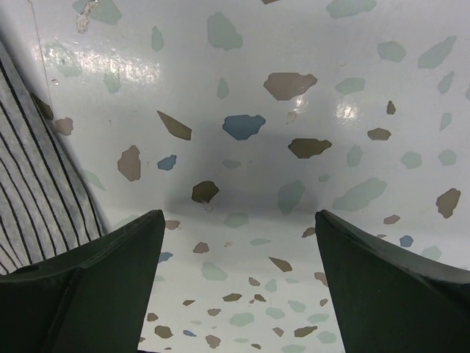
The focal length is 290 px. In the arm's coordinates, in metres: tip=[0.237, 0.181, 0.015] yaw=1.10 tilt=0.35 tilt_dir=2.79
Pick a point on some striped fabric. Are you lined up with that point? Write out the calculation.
Striped fabric: at (48, 215)
Going straight down, the gripper lands at: (238, 207)
Error right in the image: about -0.110 m
Error up in the image: about -0.010 m
Image right, in the arm's axes = (cos(yaw), sin(yaw)) = (cos(1.10), sin(1.10)) = (0.454, 0.891)
Image up, in the arm's axes = (-sin(yaw), cos(yaw)) = (-0.891, 0.454)
Move = error right * image right + error up * image up = -0.110 * (0.454, 0.891) + (-0.010) * (-0.891, 0.454) = (-0.041, -0.103) m
Goal = tip + move = (0.237, 0.181) + (-0.041, -0.103) = (0.196, 0.078) m
Length of the move = sqrt((-0.041)^2 + (-0.103)^2) = 0.111 m
Lined up (within 0.02 m)? 0.111 >= 0.02, so no
